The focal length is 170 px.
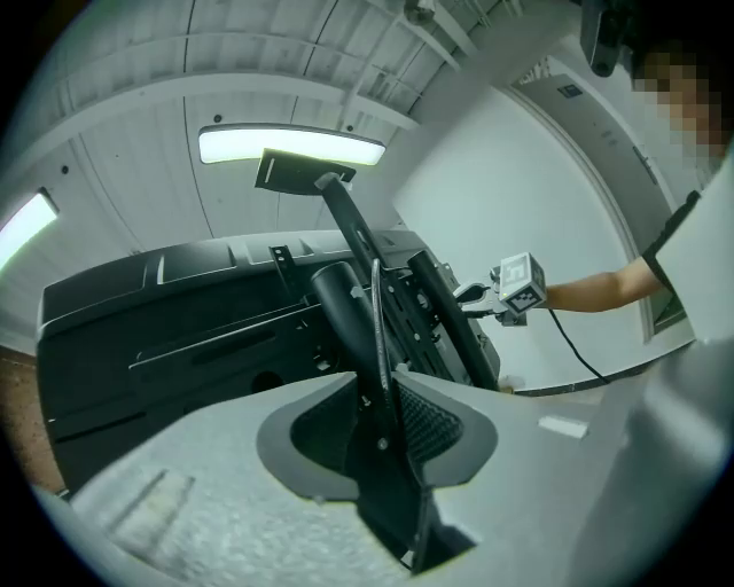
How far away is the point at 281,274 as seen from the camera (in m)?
0.252

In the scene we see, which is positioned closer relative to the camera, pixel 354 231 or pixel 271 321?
pixel 271 321

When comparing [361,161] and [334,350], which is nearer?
[334,350]

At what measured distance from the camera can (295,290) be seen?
250mm

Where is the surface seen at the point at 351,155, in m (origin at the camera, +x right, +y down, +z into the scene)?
(-0.126, -0.924, 1.003)

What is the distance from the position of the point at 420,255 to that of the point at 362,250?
4.67 inches

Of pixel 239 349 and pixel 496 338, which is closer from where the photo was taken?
pixel 239 349

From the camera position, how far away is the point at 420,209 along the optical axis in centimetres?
148.0

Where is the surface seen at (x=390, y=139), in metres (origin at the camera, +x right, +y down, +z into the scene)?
(0.205, -1.519, 1.405)

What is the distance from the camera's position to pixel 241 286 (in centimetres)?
23.8

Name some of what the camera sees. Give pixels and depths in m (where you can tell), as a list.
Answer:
- ceiling light (293,143): 0.739 m
- cable (375,299)

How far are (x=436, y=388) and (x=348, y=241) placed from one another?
0.254 m

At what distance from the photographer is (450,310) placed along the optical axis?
0.311 meters

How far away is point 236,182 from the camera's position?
3.383 ft

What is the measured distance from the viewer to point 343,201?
318mm

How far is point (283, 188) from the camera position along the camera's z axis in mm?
377

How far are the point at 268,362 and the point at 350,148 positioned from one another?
1281mm

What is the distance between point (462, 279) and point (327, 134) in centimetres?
143.5
